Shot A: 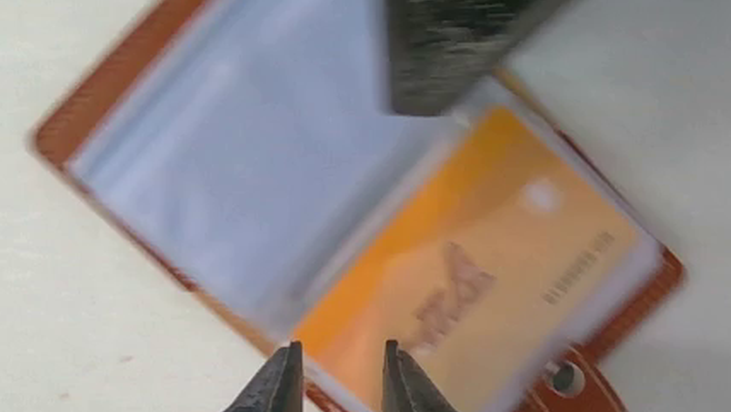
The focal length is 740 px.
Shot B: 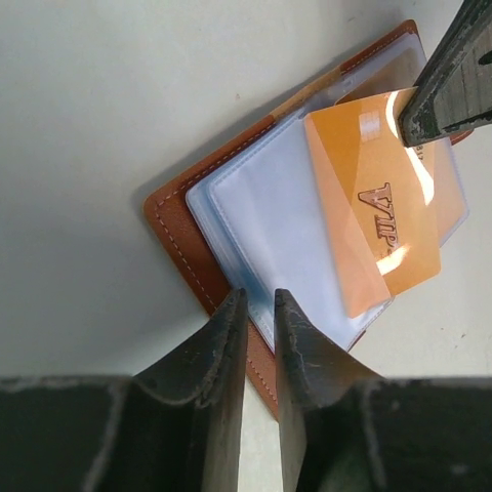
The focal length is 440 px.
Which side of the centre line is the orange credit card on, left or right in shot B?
right
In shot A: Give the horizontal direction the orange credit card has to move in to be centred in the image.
left
